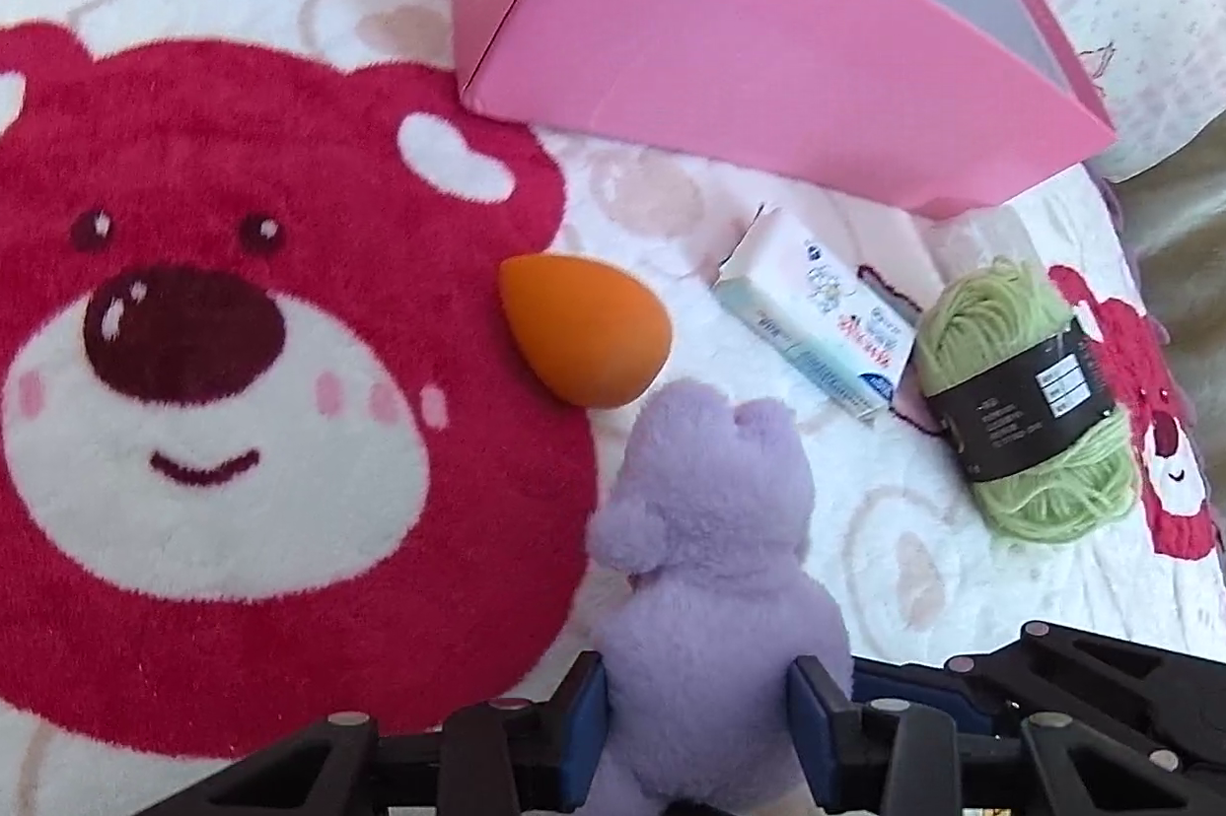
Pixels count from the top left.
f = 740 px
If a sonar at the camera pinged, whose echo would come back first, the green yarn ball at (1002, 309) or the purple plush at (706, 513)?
The purple plush

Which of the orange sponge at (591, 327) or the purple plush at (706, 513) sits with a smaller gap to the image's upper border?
The orange sponge

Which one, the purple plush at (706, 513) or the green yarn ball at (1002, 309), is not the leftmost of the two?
The green yarn ball

